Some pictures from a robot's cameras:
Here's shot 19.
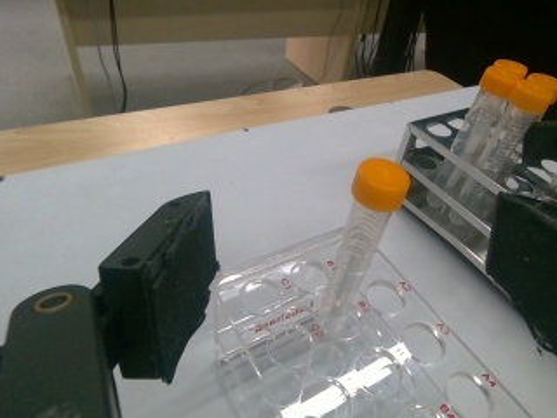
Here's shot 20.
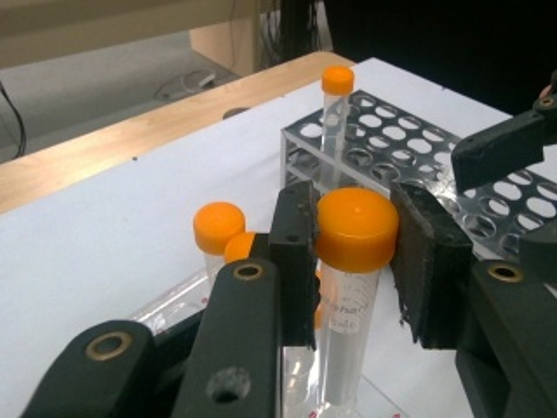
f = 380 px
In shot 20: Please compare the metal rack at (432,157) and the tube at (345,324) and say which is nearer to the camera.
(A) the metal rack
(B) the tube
B
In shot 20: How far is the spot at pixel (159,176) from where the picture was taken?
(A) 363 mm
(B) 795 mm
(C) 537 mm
A
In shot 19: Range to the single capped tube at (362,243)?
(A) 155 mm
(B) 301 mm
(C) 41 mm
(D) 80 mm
A
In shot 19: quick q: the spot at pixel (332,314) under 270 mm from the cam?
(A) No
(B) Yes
B
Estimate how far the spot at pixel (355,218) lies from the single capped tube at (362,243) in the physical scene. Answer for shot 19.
12 mm.
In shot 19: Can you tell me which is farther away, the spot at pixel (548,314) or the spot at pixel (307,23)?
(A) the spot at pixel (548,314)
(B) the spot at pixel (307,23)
B
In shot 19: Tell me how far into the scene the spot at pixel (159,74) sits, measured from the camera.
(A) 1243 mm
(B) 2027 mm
B
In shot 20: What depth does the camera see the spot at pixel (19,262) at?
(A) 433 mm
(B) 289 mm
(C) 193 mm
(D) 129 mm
B
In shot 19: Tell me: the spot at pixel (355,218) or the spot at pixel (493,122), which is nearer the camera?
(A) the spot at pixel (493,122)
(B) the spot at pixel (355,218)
B
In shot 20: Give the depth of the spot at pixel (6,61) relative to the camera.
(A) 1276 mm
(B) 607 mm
A
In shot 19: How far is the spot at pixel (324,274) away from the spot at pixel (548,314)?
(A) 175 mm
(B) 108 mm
B
